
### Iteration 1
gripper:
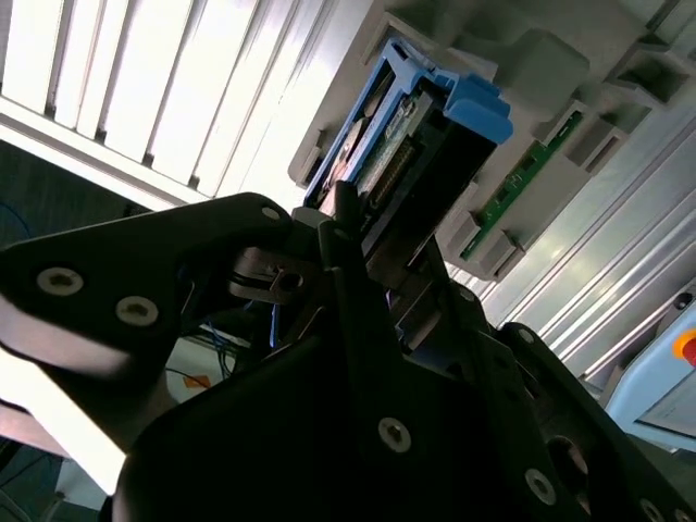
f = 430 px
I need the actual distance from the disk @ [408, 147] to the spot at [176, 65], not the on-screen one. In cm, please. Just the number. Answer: 25.6

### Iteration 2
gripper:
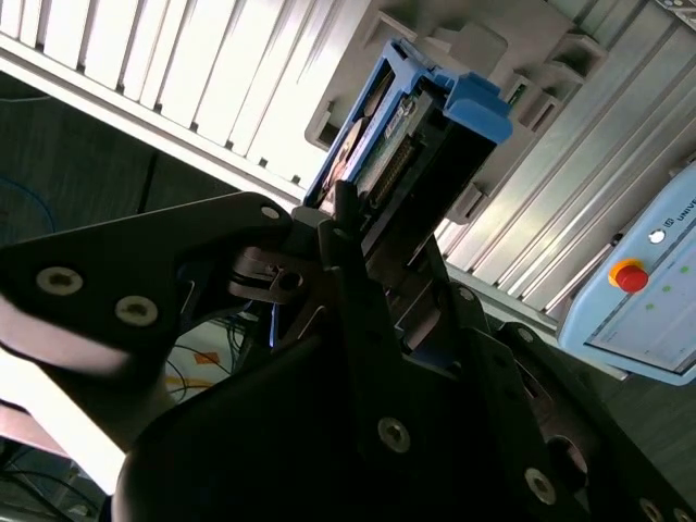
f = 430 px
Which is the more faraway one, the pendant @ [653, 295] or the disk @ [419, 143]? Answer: pendant
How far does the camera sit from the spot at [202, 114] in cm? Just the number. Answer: 44.4
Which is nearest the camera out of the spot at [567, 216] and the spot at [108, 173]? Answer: spot at [567, 216]
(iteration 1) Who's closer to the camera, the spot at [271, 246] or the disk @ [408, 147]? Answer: spot at [271, 246]
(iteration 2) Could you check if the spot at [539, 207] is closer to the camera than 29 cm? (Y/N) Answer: N
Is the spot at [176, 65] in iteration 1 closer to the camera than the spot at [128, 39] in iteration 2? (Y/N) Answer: Y
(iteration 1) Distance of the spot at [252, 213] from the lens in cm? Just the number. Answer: 10.7
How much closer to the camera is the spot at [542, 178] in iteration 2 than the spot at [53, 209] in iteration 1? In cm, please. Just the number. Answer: 82.4
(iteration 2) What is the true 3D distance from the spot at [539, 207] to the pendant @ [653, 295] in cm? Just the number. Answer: 17.4
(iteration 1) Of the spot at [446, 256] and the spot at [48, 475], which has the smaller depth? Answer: spot at [446, 256]
